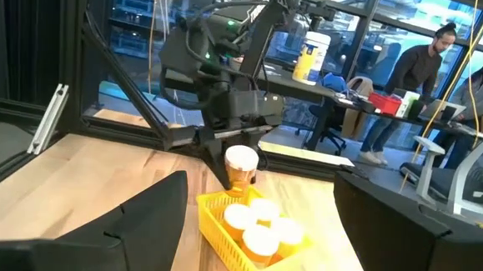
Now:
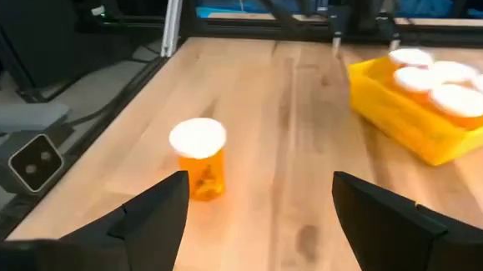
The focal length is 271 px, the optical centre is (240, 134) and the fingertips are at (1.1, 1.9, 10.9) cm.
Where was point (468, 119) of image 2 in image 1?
[264, 257]
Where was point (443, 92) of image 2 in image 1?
[252, 231]
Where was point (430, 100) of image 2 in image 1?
[243, 238]
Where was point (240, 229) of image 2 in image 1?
out of view
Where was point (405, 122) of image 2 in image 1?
[229, 252]
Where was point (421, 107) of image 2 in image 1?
[236, 243]
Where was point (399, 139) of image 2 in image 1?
[226, 264]
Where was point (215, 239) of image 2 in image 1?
out of view
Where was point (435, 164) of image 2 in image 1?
out of view
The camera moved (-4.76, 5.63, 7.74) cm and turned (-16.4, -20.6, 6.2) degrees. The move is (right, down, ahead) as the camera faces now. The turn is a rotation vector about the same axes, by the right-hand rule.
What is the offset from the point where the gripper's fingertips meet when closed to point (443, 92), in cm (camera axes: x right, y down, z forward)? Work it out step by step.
In image 1: (252, 231)
Lens distortion: small
Corrected for the turn = (252, 231) rotated by (16.4, 20.6, -6.2) degrees = (359, 146)
Disparity in x = 359 − 443 = -84 px
Pixels from centre = 359 − 240 = 119 px
Depth = (focal length × move right − pixels from centre × move ahead) / disparity = (271 × (-4.76) − 119 × 7.74) / (-84) = (-1289.96 − 921.06) / (-84) = -2211.02 / (-84) = 26.3 cm
Right of the camera ≈ 20.0 cm
Down from the camera ≈ -4.2 cm
From the fingertips = (right, down, depth) − fingertips = (20.0, -4.2, 26.3) − (1.1, 1.9, 10.9) = (18.9, -6.1, 15.4) cm
Between the fingers? no
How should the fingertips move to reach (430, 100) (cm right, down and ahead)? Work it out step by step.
In image 1: (243, 238)
Lens distortion: small
Corrected for the turn = (243, 238) rotated by (16.4, 20.6, -6.2) degrees = (350, 153)
Disparity in x = 350 − 430 = -80 px
Pixels from centre = 350 − 240 = 110 px
Depth = (focal length × move right − pixels from centre × move ahead) / disparity = (271 × (-4.76) − 110 × 7.74) / (-80) = (-1289.96 − 851.4) / (-80) = -2141.36 / (-80) = 26.8 cm
Right of the camera ≈ 19.1 cm
Down from the camera ≈ -3.4 cm
From the fingertips = (right, down, depth) − fingertips = (19.1, -3.4, 26.8) − (1.1, 1.9, 10.9) = (18.0, -5.3, 15.9) cm
Between the fingers? no
